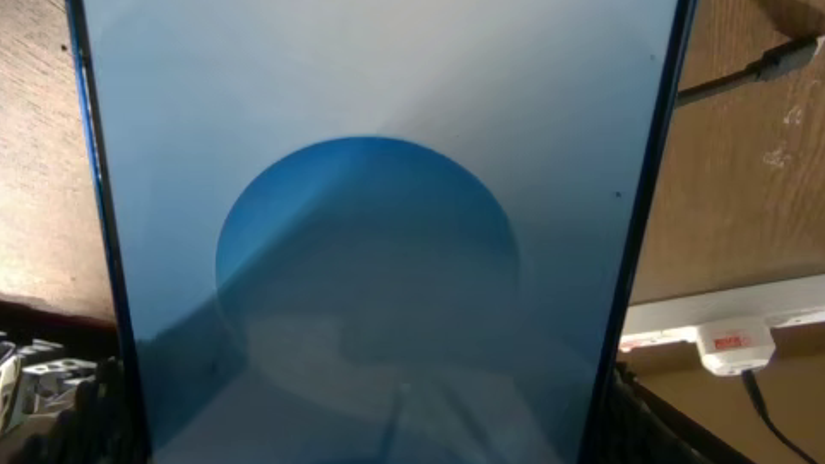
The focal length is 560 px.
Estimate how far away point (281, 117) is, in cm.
7.2
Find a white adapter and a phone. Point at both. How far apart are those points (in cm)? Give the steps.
White adapter: at (724, 319), depth ~ 43.7 cm
Phone: at (379, 69), depth ~ 6.9 cm
Offset across the image ~ 29.6 cm
Depth offset = 43.7 - 6.9 = 36.8 cm
Distance = sqrt(offset across the image**2 + depth offset**2) = sqrt(29.6**2 + 36.8**2) = 47.2 cm
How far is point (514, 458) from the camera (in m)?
0.092
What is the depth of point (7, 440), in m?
0.068
